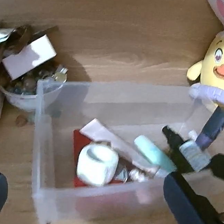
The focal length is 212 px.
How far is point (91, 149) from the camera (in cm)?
21.3
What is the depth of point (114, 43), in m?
0.374
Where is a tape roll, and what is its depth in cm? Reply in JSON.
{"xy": [97, 164], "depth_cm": 19.2}
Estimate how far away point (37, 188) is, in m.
0.153
